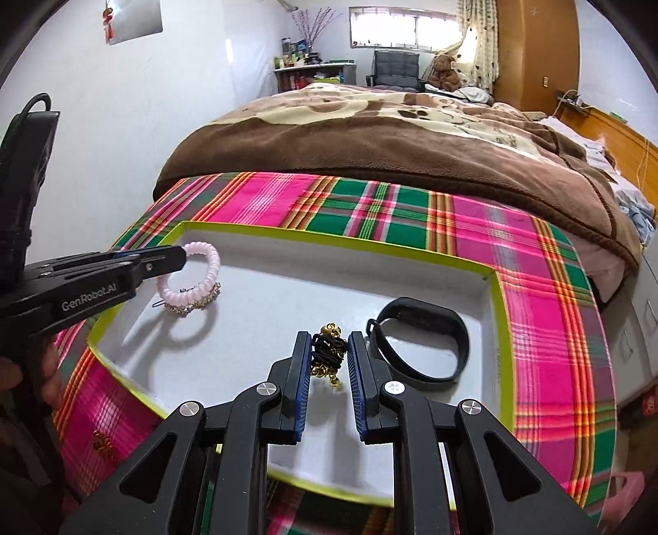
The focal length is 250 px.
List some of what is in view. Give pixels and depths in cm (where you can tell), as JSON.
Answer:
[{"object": "pink spiral hair tie", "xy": [206, 264]}, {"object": "black wristband", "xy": [424, 342], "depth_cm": 15.2}]

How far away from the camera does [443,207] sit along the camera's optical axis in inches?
10.00

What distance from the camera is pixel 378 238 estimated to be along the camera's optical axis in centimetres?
22.3

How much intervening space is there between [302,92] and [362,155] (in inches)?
30.43

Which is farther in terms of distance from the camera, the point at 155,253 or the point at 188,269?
the point at 188,269

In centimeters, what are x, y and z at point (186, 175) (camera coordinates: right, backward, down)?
(-44.1, -65.9, -31.7)

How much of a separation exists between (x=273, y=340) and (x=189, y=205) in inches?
9.86

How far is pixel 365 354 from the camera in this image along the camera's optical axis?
0.097 m

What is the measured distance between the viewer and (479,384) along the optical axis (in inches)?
5.01

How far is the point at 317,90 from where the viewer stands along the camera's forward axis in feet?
3.530

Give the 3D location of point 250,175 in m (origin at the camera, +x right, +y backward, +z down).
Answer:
(-0.112, -0.337, -0.147)

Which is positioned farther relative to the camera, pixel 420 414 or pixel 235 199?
pixel 235 199

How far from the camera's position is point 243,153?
598mm

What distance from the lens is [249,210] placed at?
277 millimetres

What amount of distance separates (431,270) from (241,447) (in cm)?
15.8

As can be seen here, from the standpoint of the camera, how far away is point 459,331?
14.1cm

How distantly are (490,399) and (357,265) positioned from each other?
0.426 ft

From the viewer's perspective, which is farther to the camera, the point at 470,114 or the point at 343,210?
the point at 470,114
